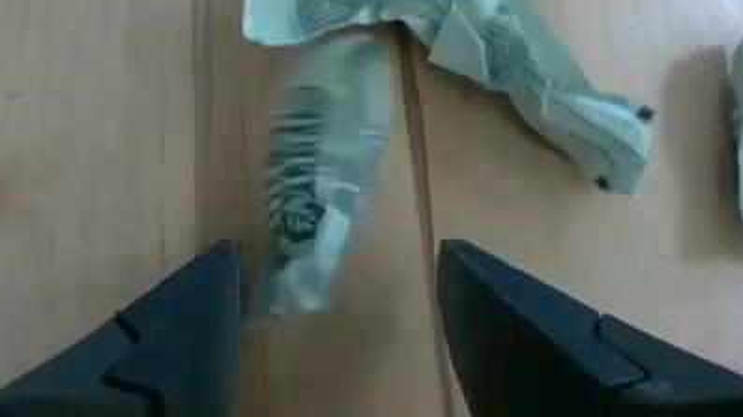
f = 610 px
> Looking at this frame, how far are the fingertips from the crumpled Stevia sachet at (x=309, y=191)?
17 mm.
